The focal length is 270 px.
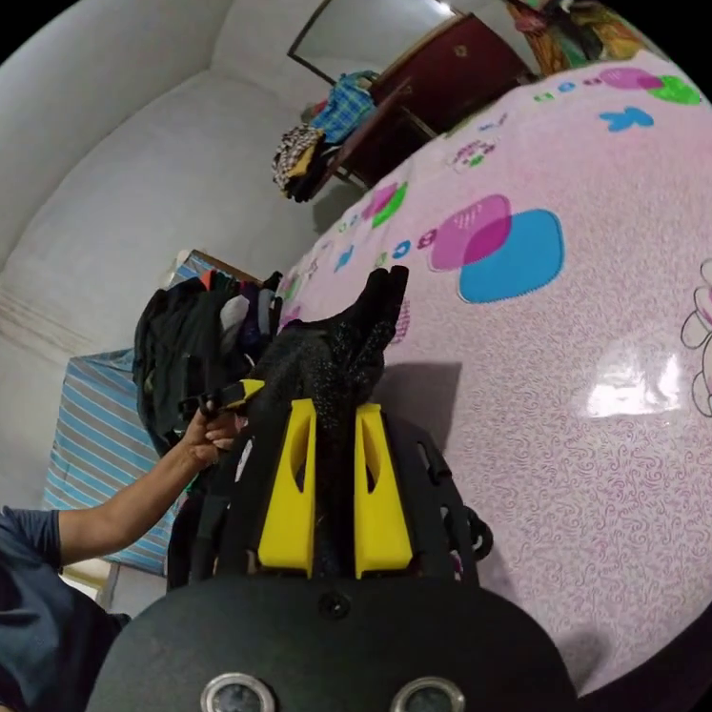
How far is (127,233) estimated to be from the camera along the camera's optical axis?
71.96 inches

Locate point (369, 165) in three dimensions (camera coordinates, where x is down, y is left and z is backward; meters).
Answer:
(-1.837, -0.161, -2.266)

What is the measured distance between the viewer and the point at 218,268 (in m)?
1.761

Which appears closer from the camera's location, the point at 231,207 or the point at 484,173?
the point at 484,173

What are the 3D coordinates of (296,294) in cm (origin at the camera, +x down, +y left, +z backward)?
(-28.1, 25.9, -117.3)

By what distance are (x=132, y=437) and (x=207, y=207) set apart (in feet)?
7.477

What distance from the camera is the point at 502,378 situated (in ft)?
0.829

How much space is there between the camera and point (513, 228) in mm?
318

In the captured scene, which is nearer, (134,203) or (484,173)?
(484,173)

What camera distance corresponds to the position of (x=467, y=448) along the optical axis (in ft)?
0.815

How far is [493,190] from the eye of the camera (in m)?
0.380

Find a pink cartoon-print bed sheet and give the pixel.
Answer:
(601,463)

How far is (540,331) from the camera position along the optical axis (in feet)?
0.778

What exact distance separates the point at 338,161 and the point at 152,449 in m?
2.349

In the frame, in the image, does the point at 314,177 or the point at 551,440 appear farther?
the point at 314,177

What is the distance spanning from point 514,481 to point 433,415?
12.5 cm

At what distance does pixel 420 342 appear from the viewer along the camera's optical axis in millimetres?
380

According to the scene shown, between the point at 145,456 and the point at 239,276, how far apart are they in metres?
1.416
